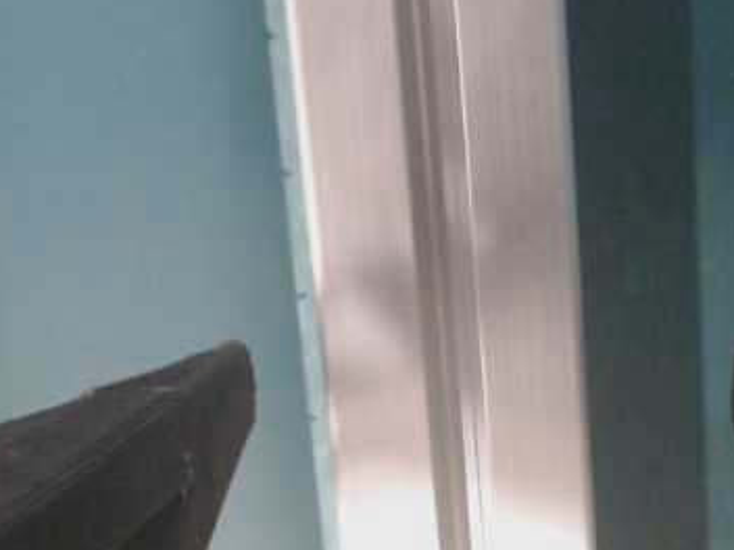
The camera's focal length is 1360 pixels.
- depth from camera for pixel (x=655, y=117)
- 195 mm
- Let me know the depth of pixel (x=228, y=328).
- 208 mm
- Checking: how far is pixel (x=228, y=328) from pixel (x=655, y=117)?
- 71 mm
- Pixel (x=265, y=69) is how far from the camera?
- 198 mm
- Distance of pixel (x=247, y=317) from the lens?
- 208 mm
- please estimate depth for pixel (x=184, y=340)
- 209 mm
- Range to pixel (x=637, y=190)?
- 198 mm
